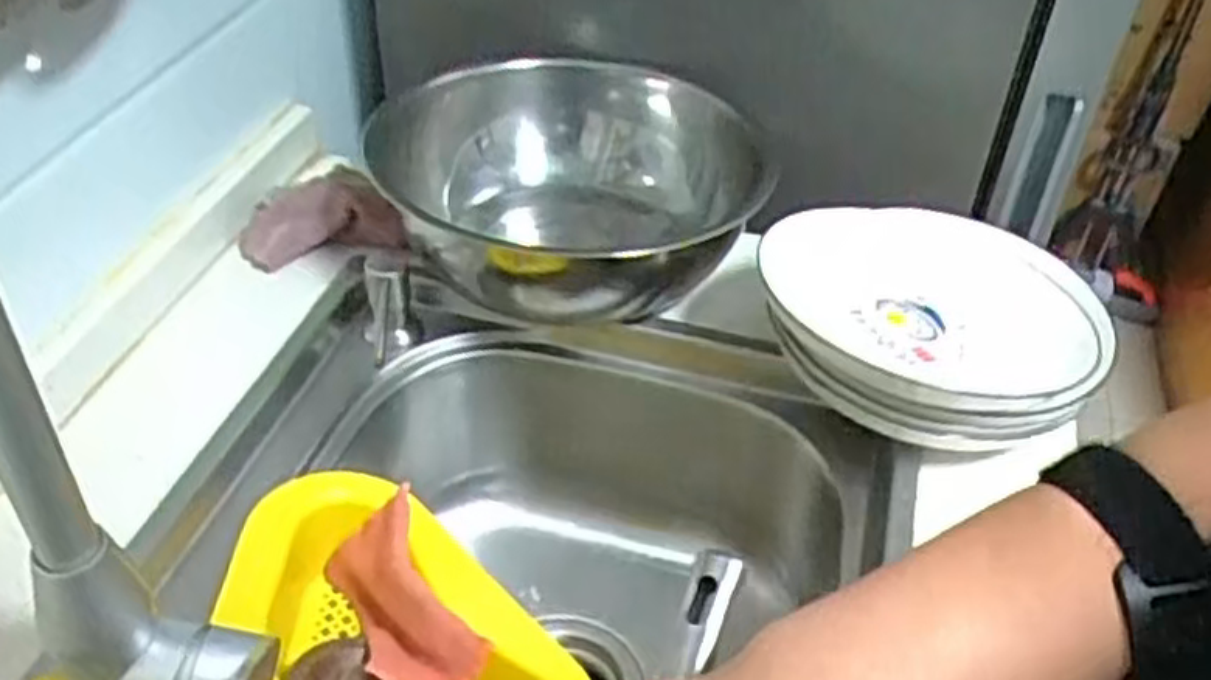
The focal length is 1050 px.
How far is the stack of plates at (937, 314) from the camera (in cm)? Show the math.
Opposite edges: (757, 265), (1117, 354)
Physical span ≈ 22.8 cm
Apparent span = √((1117 - 757)² + (354 - 265)²) = 371 px
Distance from the camera = focal length · physical span / apparent span = 1050 · 22.8 / 371 = 64.5 cm
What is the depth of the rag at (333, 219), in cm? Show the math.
Opposite edges: (238, 244), (401, 216)
Physical span ≈ 11.5 cm
Apparent span = √((401 - 238)² + (244 - 216)²) = 165 px
Distance from the camera = focal length · physical span / apparent span = 1050 · 11.5 / 165 = 73.2 cm
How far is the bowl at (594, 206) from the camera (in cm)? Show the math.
Opposite edges: (369, 178), (774, 178)
Physical span ≈ 27.7 cm
Apparent span = 774 - 369 = 405 px
Distance from the camera = focal length · physical span / apparent span = 1050 · 27.7 / 405 = 71.8 cm
